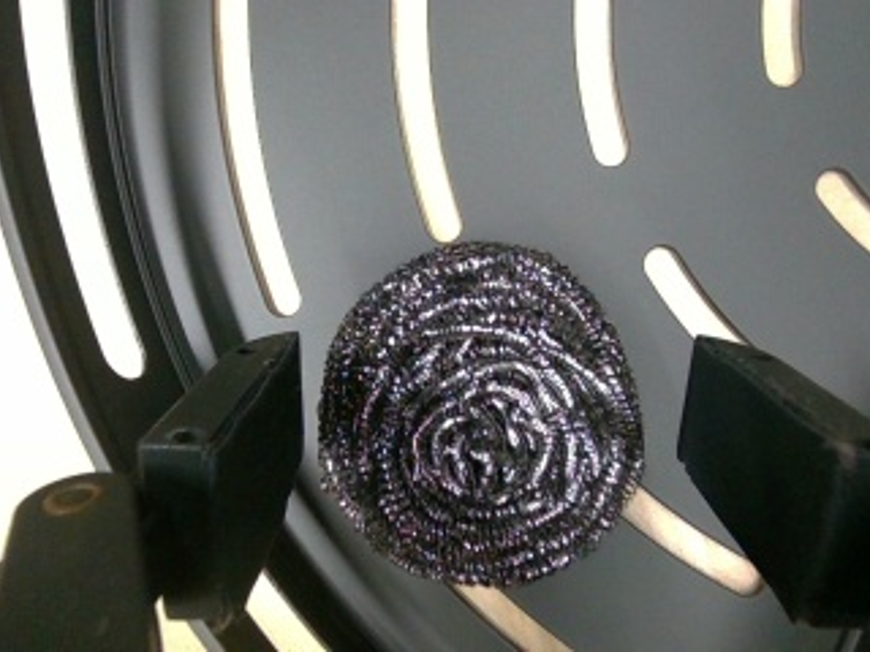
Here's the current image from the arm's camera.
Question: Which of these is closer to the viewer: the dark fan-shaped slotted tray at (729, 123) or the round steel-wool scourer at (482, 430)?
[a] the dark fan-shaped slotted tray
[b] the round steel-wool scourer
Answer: [b] the round steel-wool scourer

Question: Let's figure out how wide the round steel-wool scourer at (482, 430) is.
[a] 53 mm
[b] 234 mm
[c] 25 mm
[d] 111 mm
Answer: [a] 53 mm

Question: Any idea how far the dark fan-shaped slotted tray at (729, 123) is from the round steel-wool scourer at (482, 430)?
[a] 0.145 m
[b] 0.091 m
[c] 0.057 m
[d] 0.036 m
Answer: [b] 0.091 m

